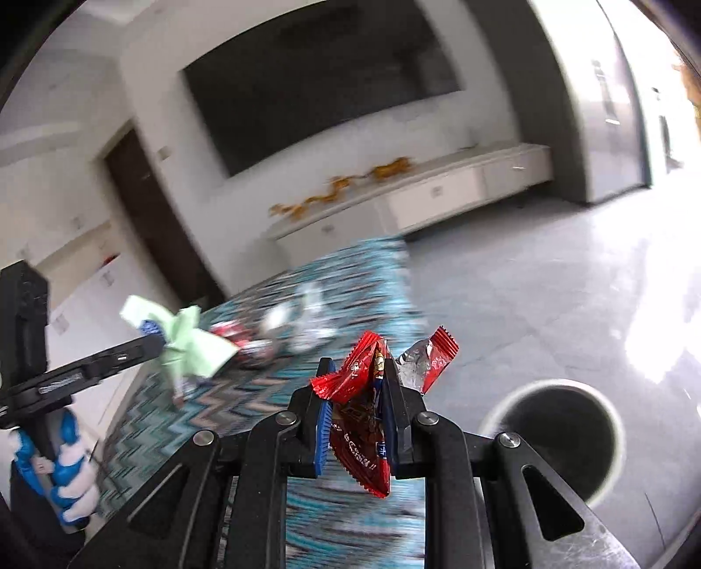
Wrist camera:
Could you check which is nearer to the camera, the red snack wrapper at pixel column 366, row 420 or the spot at pixel column 154, row 448? the red snack wrapper at pixel column 366, row 420
How far into the scene is the spot at pixel column 185, row 187, counting from the camera (centimetres)? No need to be exact. 143 cm
Looking at this photo, is the spot at pixel column 515, row 370 or the spot at pixel column 155, row 461 farther from where the picture was taken? the spot at pixel column 515, row 370
Which would the camera see as farther away: the spot at pixel column 389, row 252 or the spot at pixel column 378, row 382? the spot at pixel column 389, row 252
What's the camera depth reading for the spot at pixel column 543, row 168 (centimetres)? No need to be exact. 127 cm
What is the true 3D distance from the red snack wrapper at pixel column 366, row 420 to the spot at pixel column 154, row 448 (centimetres)? No need to be exact. 40 cm
